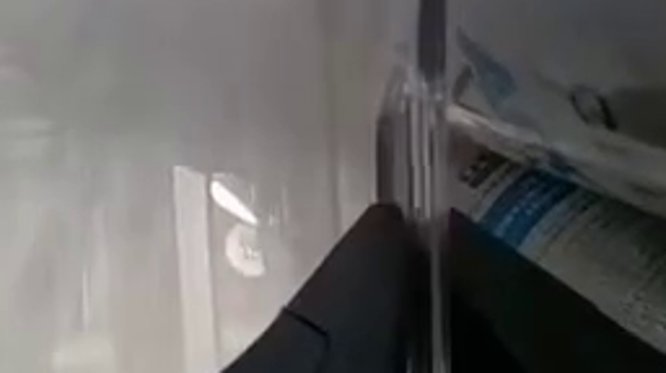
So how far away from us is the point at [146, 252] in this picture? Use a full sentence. The distance from the camera to the point at [146, 252] is 19.1 cm.
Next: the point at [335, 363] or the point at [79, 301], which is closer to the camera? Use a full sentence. Comparing the point at [335, 363] and the point at [79, 301], the smaller distance from the camera belongs to the point at [335, 363].
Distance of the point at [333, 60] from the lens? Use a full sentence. Seen from the camera, the point at [333, 60] lies at a depth of 18.7 cm.
